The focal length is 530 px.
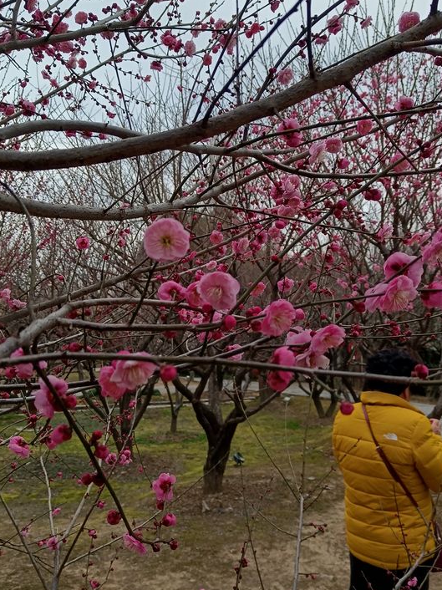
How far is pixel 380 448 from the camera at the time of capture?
2357mm

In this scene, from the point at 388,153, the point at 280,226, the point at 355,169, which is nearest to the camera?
the point at 388,153

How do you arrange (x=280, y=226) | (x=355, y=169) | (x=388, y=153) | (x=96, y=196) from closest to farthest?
1. (x=388, y=153)
2. (x=280, y=226)
3. (x=355, y=169)
4. (x=96, y=196)

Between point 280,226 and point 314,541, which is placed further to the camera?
point 314,541

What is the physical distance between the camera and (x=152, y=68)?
4.68 m

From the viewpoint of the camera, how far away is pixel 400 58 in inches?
287

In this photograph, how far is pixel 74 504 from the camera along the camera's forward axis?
6.44 meters

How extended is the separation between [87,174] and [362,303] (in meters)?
8.06

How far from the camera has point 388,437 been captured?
2528 mm

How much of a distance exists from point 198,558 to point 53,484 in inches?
126

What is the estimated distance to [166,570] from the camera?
4.77 meters

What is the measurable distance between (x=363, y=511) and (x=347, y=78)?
83.5 inches

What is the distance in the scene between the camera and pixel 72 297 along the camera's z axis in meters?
2.14

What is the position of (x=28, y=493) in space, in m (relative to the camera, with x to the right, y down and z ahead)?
(-2.54, 2.62, 7.07)

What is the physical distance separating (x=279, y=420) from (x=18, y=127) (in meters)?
11.1

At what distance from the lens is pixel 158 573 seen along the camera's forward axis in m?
4.71

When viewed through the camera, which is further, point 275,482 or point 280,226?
point 275,482

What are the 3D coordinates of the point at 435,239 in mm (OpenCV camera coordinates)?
(607, -157, 1483)

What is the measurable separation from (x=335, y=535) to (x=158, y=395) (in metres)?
11.0

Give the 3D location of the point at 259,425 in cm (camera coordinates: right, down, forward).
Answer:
(86, 291, 1178)

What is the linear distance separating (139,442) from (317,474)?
3798 mm

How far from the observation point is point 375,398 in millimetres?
2661

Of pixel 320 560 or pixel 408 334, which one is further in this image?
pixel 320 560
